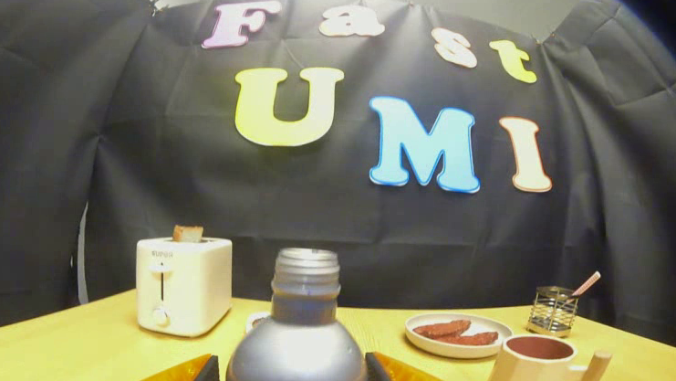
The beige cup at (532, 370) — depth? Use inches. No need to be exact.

Approximately 6 inches

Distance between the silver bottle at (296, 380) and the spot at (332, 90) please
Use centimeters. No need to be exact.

Approximately 83 centimeters

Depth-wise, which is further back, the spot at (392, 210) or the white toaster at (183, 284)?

The spot at (392, 210)

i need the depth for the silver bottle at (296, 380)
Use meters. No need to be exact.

Approximately 0.09 meters

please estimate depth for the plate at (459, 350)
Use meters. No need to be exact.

Approximately 0.34 meters

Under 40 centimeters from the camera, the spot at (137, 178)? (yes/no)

No

